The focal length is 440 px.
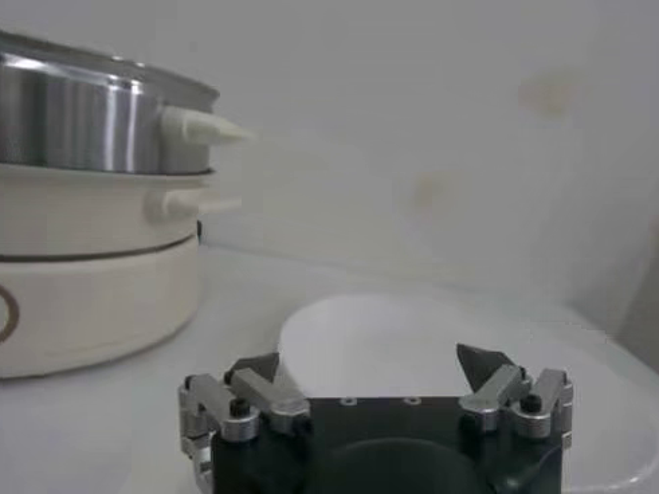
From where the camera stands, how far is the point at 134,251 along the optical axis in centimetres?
33.7

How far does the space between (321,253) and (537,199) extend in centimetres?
35.2

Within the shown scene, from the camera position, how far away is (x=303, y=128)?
69.7 cm

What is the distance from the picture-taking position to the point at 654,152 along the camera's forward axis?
0.648 metres

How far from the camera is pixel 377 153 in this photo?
0.690 metres

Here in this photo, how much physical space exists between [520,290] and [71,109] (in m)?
0.652

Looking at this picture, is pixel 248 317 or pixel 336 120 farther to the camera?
pixel 336 120

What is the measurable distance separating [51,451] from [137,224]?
0.154m

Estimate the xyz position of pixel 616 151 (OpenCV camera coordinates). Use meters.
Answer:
(0.439, -0.147, 0.653)

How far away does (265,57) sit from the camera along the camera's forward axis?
2.277 ft

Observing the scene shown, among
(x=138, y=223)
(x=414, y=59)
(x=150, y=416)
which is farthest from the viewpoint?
(x=414, y=59)

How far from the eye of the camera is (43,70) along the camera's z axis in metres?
0.264

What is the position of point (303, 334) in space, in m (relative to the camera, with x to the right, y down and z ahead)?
(-0.022, 0.079, 0.397)

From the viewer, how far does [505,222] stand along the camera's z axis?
0.689 meters

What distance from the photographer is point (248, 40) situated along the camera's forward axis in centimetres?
69.2

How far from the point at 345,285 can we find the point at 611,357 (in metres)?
0.346

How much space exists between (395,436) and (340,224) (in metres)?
0.583

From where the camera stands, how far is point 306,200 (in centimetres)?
71.4

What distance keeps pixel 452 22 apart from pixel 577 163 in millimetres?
284

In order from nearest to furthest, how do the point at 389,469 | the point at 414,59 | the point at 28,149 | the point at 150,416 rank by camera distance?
the point at 389,469
the point at 28,149
the point at 150,416
the point at 414,59

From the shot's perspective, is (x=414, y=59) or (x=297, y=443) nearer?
(x=297, y=443)

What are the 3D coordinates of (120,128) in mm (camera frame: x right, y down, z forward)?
(-139, -79, 300)
